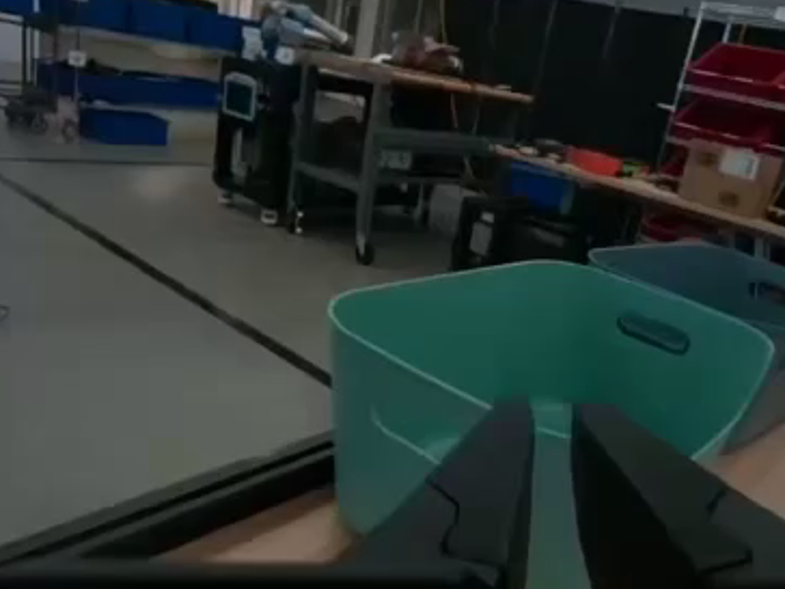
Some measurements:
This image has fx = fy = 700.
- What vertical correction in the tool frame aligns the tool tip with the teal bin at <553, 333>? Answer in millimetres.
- 145 mm down.
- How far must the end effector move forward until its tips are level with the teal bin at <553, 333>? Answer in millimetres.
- 416 mm.
